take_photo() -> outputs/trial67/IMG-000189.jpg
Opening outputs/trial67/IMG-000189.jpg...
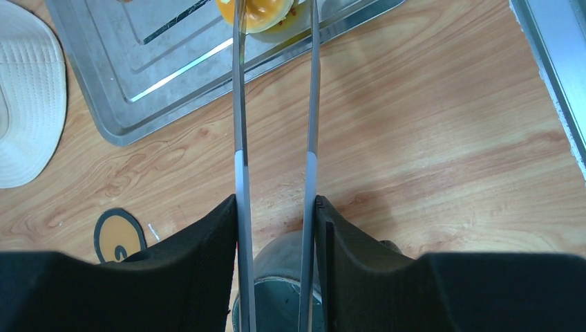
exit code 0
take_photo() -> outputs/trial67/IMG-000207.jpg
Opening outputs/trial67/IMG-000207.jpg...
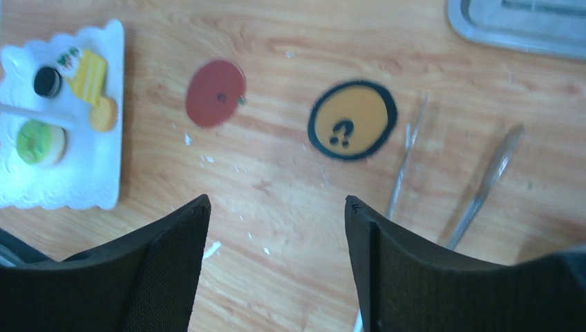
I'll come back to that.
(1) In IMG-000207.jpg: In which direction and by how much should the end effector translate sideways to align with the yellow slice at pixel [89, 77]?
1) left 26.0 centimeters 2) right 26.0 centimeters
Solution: 1
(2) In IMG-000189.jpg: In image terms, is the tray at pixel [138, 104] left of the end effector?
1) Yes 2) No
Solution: 1
